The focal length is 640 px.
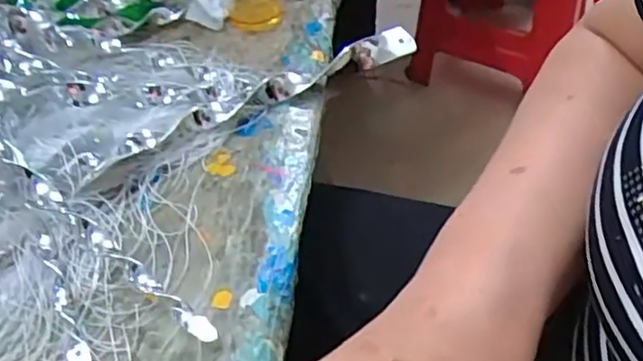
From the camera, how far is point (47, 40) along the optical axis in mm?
482

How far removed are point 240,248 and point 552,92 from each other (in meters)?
0.184

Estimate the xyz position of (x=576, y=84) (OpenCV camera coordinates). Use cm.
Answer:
(12.0, -4.5, 30.1)

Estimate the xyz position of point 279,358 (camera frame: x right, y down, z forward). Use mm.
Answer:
(-21, 91, 327)

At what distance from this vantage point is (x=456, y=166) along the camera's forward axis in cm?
144.9

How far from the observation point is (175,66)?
0.462 metres

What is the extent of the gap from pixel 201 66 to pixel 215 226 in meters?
0.142

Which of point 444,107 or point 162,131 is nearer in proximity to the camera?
point 162,131

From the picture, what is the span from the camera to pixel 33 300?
343 mm

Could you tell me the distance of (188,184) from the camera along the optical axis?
1.327 ft

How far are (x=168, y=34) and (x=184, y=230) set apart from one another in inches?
8.19

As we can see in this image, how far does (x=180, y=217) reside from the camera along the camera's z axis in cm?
38.2

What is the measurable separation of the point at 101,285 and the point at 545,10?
1.106 metres

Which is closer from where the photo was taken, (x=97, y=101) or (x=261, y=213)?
(x=261, y=213)

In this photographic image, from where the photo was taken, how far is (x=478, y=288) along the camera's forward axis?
203 millimetres

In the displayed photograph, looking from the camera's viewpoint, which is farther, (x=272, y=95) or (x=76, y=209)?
(x=272, y=95)

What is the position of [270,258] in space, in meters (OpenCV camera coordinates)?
(-0.029, 0.044, 0.358)

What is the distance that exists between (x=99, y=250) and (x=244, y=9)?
262mm

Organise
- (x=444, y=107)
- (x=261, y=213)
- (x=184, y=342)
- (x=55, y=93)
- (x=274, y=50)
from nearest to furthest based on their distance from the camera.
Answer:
(x=184, y=342) < (x=261, y=213) < (x=55, y=93) < (x=274, y=50) < (x=444, y=107)

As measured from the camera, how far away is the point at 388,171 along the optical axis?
1.431 metres

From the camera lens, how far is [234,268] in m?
0.351

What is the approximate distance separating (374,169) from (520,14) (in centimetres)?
64.6

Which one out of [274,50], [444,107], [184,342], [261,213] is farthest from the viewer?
[444,107]
